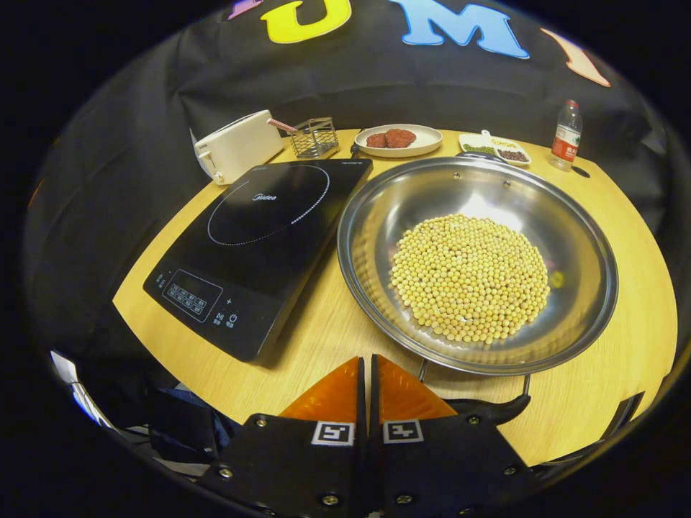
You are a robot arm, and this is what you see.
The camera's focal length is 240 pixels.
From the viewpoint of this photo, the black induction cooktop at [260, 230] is 278 mm away.
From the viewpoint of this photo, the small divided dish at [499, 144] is 414 mm away.
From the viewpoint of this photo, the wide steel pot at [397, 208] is 267 mm away.
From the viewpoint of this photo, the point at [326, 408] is 82 mm away.
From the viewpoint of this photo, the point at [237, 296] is 215 mm away.
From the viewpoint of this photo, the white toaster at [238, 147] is 445 mm away.
